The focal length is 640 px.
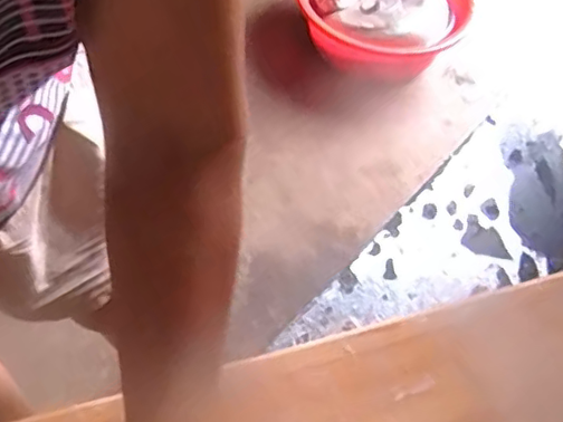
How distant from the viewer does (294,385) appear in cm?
42.5

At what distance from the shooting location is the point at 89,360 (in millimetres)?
1308

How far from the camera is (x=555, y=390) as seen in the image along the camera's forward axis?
0.441 meters

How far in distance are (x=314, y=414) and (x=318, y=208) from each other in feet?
3.625

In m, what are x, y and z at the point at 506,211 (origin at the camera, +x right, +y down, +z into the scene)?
(0.191, 0.001, 0.553)

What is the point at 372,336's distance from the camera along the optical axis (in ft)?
1.464

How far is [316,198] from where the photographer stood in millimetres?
1520

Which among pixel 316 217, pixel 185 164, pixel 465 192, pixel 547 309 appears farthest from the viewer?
pixel 316 217

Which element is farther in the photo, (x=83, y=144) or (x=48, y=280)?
(x=48, y=280)

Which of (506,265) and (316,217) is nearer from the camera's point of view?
(506,265)

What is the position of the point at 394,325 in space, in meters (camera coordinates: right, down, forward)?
(0.080, 0.082, 0.455)

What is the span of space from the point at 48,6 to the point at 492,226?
16.53 inches

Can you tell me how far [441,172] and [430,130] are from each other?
1.148 m

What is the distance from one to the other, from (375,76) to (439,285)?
1.305 metres

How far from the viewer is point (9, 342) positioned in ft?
4.323

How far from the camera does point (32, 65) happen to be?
257 mm

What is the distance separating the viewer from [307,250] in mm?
1460

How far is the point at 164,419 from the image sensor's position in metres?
0.303

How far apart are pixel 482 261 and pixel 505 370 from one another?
0.328ft

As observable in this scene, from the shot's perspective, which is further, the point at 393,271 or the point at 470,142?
the point at 470,142

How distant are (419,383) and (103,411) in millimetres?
209

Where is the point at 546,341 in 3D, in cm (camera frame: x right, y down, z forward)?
(19.2, 9.5, 47.0)

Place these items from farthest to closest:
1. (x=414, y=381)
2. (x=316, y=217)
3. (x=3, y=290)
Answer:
(x=316, y=217), (x=3, y=290), (x=414, y=381)
